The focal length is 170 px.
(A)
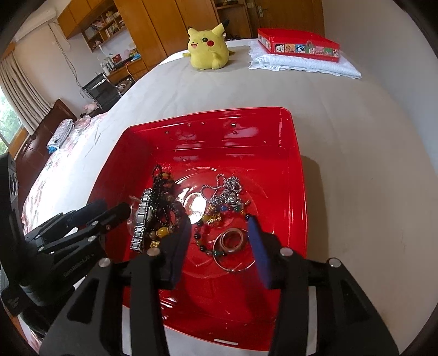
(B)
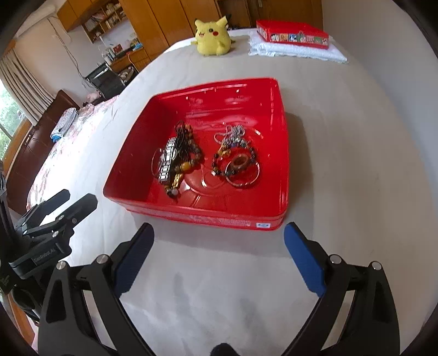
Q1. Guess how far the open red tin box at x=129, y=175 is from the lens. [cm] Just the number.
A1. 26.0

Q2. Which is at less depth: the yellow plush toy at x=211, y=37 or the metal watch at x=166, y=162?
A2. metal watch

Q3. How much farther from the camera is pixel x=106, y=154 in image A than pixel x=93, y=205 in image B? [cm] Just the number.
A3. 20.5

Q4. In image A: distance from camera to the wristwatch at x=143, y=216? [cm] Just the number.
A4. 20.1

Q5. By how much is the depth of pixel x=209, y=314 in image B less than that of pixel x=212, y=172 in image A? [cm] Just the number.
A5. 7.4

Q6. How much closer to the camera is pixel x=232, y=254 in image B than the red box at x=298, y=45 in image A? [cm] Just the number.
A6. 14.2

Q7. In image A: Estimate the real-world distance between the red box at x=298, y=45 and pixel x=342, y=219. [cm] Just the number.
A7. 48.5

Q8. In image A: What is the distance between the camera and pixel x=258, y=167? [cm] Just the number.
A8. 22.0

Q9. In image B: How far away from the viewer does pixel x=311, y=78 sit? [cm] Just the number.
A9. 32.3

